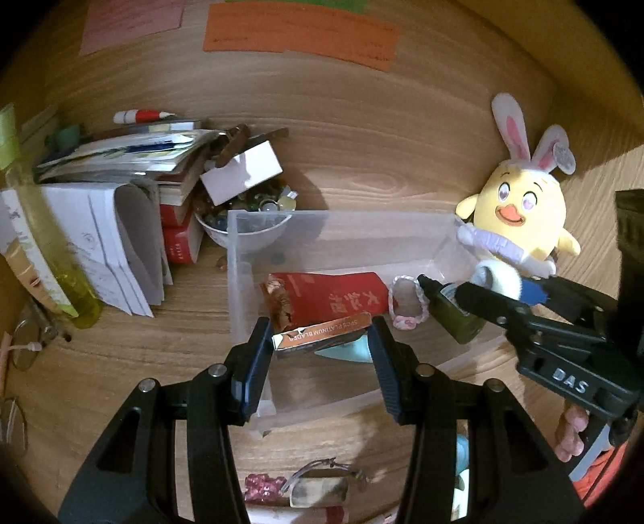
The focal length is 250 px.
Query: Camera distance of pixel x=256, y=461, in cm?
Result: Around 12.7 centimeters
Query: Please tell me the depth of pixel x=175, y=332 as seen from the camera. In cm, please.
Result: Around 18.6 centimeters
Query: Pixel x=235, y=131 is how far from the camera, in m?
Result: Around 0.206 meters
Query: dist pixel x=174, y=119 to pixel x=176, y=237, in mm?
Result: Around 130 millimeters
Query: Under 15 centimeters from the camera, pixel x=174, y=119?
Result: No
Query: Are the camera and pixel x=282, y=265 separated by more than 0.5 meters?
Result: No
